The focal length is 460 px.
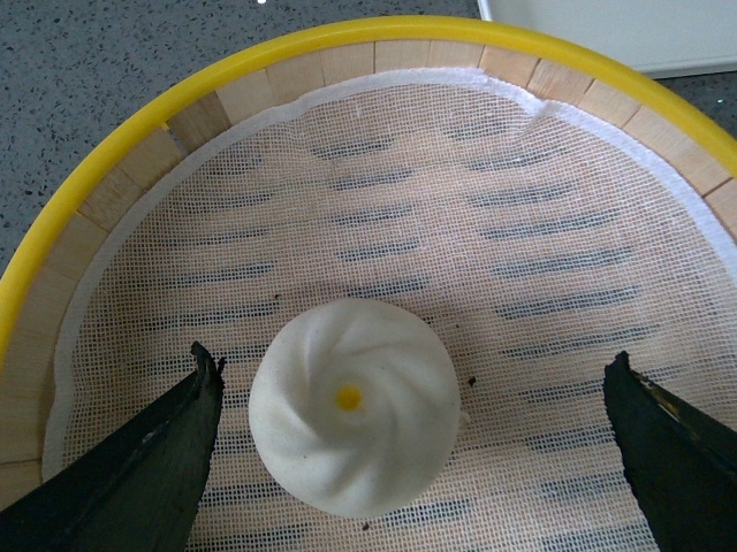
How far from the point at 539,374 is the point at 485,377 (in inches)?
0.66

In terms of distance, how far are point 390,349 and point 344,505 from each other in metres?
0.04

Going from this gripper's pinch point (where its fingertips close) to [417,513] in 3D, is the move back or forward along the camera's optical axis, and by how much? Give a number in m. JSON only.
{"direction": "forward", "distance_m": 0.031}

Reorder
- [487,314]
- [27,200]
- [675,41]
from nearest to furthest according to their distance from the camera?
[487,314], [27,200], [675,41]

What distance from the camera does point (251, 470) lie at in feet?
0.44

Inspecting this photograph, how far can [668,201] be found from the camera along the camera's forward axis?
14.1 centimetres

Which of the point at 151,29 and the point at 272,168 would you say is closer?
the point at 272,168

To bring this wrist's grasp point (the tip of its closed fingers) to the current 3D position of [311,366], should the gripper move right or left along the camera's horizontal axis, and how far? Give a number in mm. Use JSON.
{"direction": "left", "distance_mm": 23}

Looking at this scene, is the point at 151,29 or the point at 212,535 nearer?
the point at 212,535

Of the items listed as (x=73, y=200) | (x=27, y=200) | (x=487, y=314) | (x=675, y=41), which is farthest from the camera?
(x=675, y=41)

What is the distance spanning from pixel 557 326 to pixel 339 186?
0.09 meters

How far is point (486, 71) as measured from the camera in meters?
0.15

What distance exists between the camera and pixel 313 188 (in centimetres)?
15.9

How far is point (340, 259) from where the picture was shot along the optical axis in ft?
0.51

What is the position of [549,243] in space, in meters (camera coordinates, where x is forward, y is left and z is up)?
(0.155, -0.061, 0.013)

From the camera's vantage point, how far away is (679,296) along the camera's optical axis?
14.3 centimetres

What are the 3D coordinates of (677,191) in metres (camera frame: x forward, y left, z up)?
(0.138, -0.094, 0.028)

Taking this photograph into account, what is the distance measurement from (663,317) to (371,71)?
0.12 m

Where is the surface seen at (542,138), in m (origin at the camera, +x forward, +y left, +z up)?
(0.155, -0.059, 0.049)

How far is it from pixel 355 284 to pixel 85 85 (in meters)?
0.17

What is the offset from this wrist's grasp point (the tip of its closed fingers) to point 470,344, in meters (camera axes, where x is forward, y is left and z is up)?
(0.044, -0.024, 0.002)

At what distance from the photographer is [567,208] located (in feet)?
0.51

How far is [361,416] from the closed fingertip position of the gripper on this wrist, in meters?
0.01

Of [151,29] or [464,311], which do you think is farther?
[151,29]

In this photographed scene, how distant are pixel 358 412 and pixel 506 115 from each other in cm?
11.2

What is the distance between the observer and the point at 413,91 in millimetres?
156

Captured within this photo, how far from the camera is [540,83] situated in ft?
0.48
